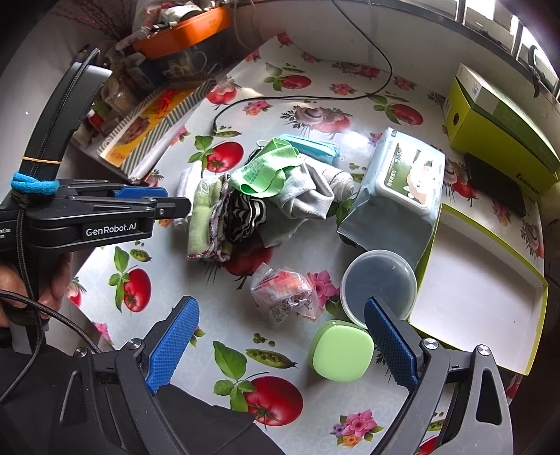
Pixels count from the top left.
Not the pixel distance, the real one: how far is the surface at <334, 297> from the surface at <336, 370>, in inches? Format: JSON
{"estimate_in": 3.6}
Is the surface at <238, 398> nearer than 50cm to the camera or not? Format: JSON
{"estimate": true}
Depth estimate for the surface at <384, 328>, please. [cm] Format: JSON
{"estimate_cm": 8.4}
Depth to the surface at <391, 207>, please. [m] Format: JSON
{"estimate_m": 0.189}
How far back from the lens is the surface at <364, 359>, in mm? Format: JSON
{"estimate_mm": 144}
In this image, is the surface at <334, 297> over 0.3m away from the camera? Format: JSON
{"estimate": false}
